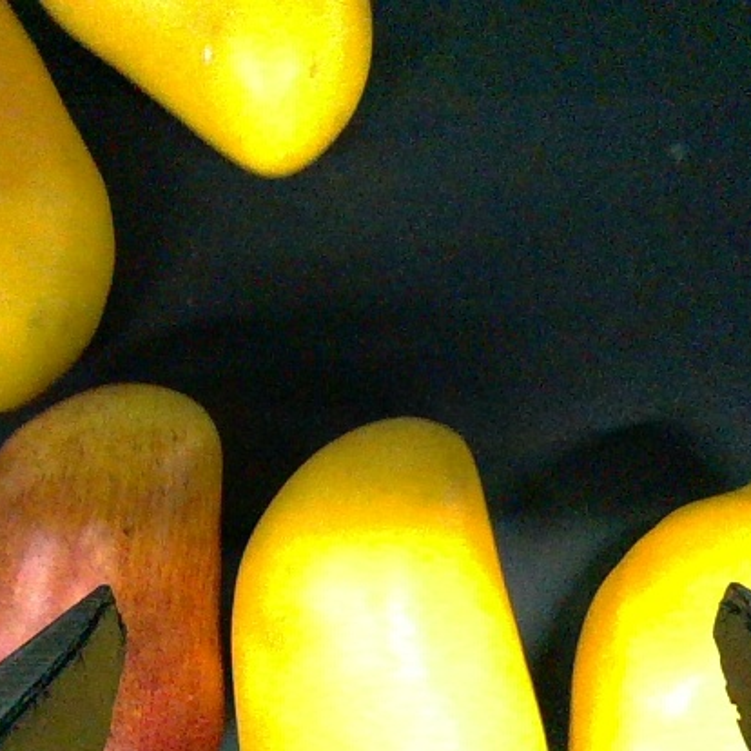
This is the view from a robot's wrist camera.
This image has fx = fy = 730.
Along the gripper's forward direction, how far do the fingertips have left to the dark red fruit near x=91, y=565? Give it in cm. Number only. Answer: 3.1
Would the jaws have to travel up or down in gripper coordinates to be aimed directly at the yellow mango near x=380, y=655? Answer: down
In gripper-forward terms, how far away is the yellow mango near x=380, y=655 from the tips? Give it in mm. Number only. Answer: 19
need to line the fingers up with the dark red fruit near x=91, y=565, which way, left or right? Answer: left
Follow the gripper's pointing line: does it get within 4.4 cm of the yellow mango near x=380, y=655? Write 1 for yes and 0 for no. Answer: 1
